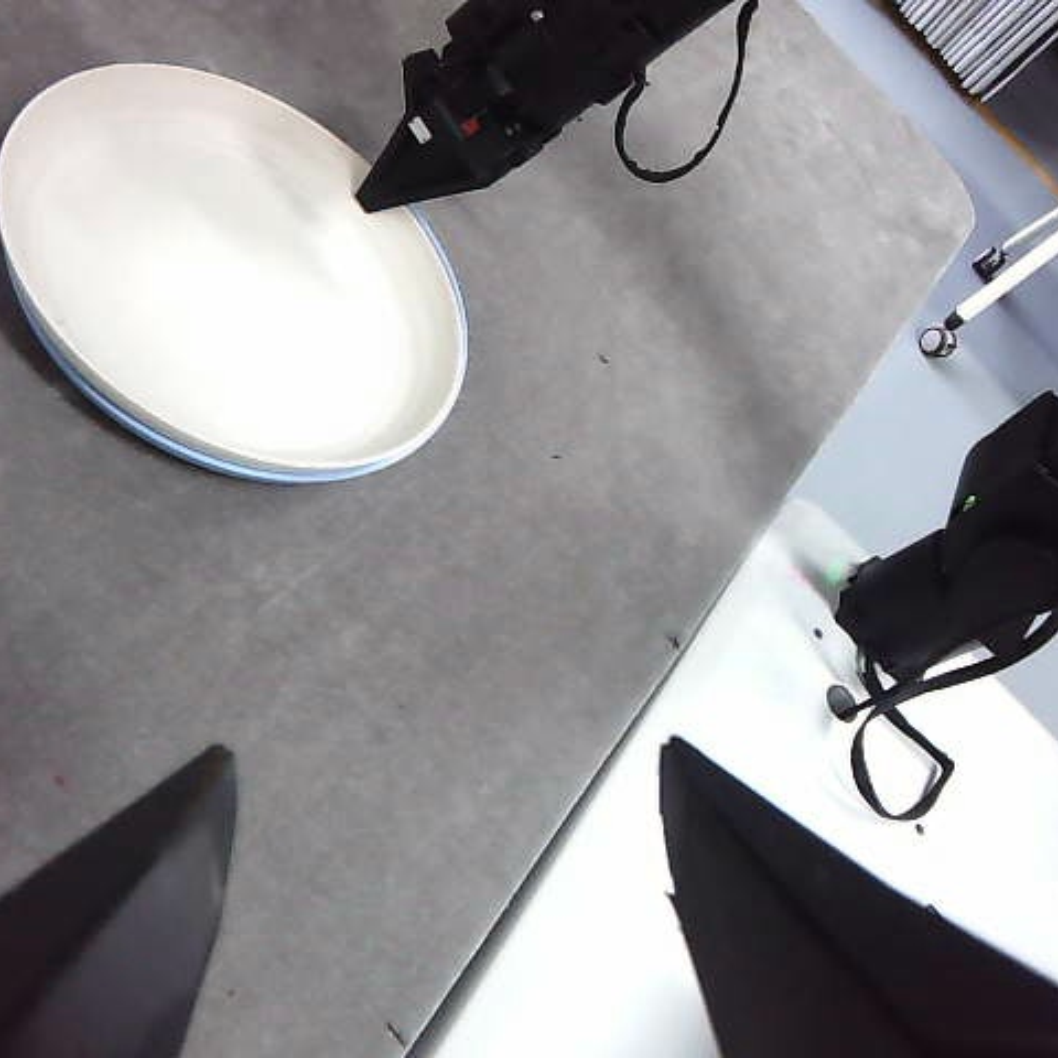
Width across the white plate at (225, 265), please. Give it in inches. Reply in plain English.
I'd put it at 8.1 inches.

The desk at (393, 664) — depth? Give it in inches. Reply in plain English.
About 15.9 inches from the camera.

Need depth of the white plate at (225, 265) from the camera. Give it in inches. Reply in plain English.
17.5 inches, roughly.

